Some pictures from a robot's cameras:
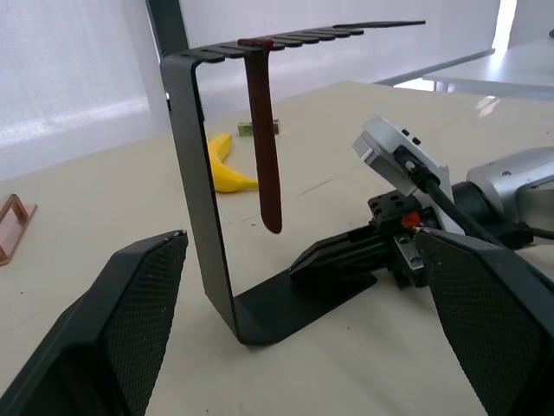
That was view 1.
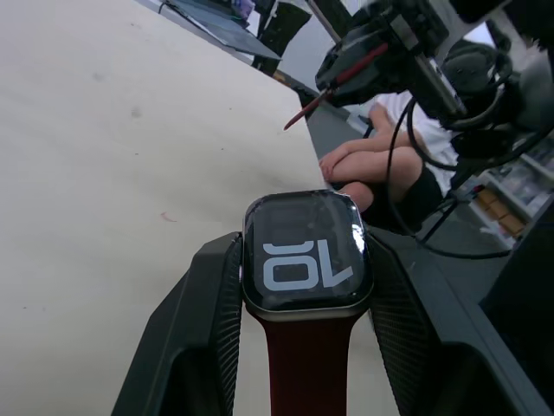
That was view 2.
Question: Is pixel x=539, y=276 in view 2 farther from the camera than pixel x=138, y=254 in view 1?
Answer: Yes.

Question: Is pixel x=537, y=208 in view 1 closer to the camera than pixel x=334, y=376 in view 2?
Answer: No.

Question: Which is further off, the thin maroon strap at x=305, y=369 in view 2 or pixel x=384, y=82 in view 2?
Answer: Pixel x=384, y=82 in view 2.

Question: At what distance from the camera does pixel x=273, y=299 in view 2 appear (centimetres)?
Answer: Around 8.1 cm.

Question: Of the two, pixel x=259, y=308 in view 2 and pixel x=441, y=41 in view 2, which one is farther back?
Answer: Pixel x=441, y=41 in view 2.

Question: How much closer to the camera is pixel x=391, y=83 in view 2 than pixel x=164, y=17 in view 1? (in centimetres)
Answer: 54.3 cm.

